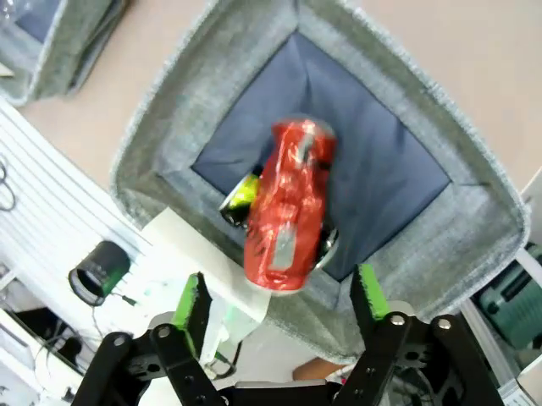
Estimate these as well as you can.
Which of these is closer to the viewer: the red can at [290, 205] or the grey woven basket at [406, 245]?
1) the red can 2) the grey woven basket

1)

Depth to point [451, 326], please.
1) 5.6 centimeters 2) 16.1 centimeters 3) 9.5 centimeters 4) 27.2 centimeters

3)

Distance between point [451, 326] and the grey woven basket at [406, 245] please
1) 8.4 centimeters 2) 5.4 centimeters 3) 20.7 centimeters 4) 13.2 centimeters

3)

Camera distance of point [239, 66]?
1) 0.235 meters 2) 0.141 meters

1)

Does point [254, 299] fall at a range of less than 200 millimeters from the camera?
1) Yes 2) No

2)

